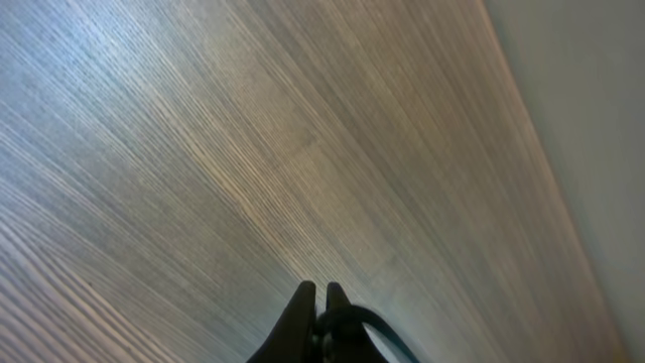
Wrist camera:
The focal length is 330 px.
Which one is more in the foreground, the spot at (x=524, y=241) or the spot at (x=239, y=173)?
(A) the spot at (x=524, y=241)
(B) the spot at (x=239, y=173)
(B)
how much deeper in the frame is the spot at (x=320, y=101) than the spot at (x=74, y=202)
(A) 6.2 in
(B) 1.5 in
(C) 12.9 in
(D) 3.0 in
(D)
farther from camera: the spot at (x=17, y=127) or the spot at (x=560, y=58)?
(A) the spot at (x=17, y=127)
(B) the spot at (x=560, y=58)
(B)
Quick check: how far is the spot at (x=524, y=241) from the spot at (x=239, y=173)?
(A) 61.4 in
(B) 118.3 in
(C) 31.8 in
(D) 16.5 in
(D)
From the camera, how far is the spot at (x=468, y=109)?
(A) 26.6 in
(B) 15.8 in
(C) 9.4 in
(B)
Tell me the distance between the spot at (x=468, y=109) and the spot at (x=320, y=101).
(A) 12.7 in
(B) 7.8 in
(B)
